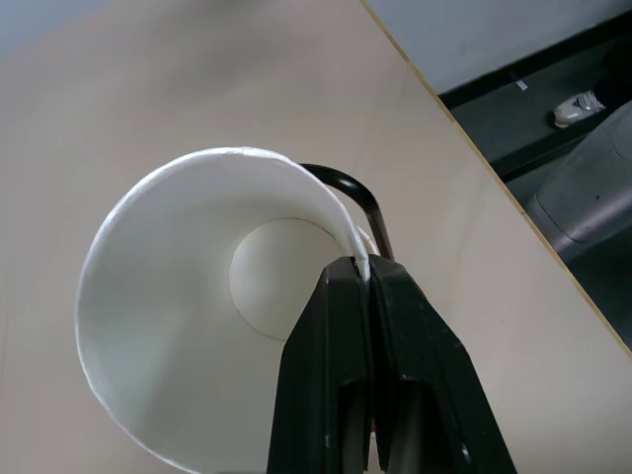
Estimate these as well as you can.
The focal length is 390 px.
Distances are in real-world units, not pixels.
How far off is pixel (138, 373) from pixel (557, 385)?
about 21.0 centimeters
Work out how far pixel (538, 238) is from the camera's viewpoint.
about 24.0 centimeters
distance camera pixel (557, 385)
about 20.7 centimeters
